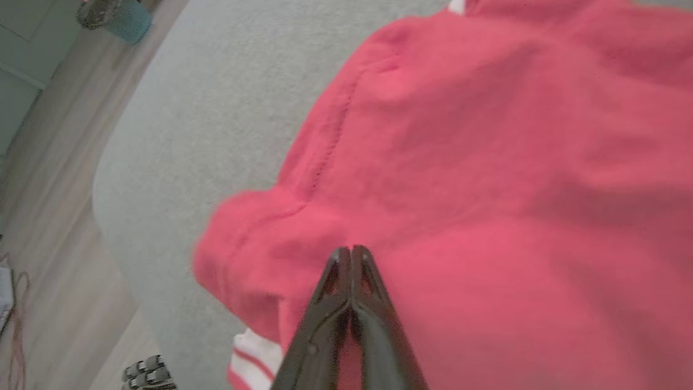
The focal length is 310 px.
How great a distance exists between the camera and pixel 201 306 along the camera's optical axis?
0.199 meters

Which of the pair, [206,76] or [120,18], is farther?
[120,18]

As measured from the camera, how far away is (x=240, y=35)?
0.974 feet

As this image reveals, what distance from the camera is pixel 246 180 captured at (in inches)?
8.19

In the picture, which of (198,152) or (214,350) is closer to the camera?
(214,350)

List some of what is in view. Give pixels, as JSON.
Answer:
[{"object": "garment", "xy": [508, 167]}]

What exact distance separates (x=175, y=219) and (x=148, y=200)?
0.060 metres

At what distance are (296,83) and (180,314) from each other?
7.16 inches

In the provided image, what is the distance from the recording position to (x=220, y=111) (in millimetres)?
259

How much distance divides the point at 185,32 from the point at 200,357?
0.383m

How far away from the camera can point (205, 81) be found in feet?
0.976

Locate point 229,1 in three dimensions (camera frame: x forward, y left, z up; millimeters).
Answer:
(352, 127, 208)

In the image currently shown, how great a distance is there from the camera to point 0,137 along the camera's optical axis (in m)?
2.495

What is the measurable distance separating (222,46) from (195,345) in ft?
0.878

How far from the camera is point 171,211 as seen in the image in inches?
10.01

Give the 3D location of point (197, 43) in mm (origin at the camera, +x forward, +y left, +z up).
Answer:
(354, 164, 166)

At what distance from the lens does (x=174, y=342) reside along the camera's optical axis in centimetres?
21.1

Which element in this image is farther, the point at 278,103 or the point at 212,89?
the point at 212,89
